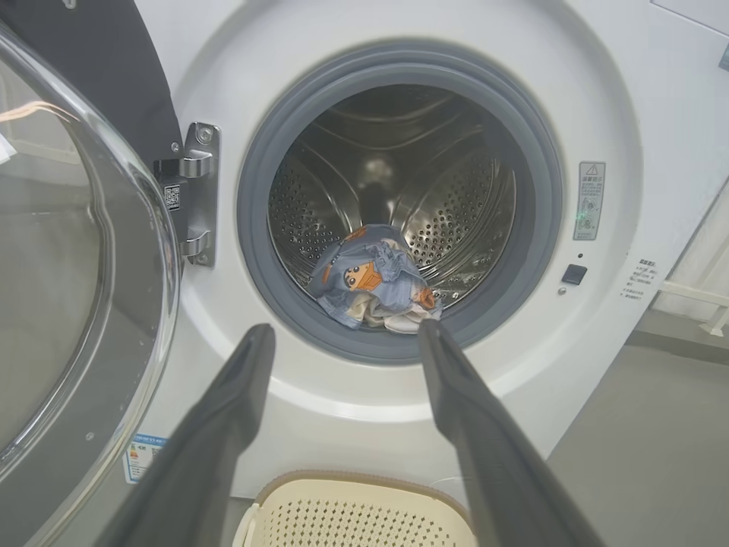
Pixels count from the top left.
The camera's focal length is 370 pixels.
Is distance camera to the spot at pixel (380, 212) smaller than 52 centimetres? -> no
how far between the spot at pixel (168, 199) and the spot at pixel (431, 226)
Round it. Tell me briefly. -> approx 54 centimetres
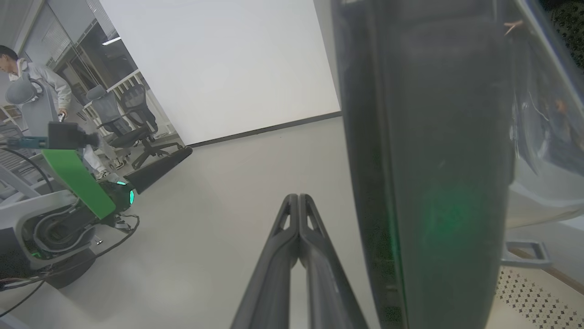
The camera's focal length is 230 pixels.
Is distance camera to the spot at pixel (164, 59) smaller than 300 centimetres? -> yes
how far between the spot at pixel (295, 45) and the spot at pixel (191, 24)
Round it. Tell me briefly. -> approx 87 centimetres
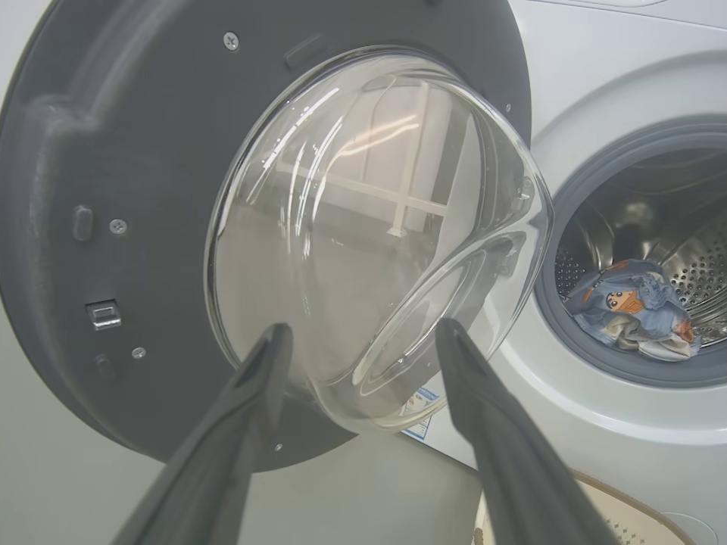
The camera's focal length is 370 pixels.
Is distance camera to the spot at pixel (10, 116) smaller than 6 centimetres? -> no
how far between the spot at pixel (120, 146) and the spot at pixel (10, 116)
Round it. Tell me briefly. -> approx 4 centimetres
